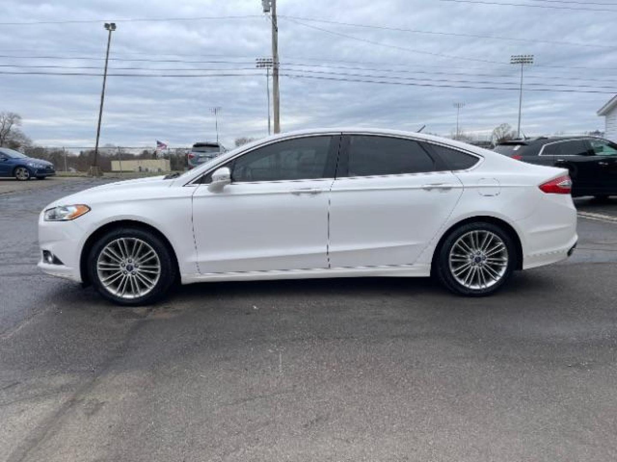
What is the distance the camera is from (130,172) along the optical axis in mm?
35062

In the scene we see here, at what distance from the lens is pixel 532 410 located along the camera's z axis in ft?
9.21

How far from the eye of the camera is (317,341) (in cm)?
379

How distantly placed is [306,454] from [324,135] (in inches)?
124

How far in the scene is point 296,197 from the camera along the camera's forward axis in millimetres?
4578

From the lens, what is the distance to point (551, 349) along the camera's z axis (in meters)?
3.60

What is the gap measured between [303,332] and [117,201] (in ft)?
6.98

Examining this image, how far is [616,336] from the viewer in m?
3.83

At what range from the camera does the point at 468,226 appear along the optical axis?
4.75 m

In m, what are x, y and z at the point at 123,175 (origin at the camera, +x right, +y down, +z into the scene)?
(-12.33, -3.73, 32.78)

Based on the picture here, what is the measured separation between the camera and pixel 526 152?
11.1 m

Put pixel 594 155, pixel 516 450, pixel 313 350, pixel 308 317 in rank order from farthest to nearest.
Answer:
pixel 594 155 > pixel 308 317 > pixel 313 350 > pixel 516 450

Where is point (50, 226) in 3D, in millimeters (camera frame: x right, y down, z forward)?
(-2413, -38, 4594)

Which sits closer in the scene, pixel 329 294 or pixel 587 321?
pixel 587 321

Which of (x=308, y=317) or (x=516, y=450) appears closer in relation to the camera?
(x=516, y=450)

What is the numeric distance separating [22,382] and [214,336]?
1335 mm

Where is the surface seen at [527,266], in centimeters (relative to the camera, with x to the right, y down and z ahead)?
(217, 35, 486)

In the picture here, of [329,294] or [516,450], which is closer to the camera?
[516,450]

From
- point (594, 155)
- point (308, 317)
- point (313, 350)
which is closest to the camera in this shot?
point (313, 350)

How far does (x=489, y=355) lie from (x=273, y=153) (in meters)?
2.61

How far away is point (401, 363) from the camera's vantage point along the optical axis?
3.40 m

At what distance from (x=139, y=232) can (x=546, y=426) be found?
11.7 ft

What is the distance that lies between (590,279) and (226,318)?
4.00 metres
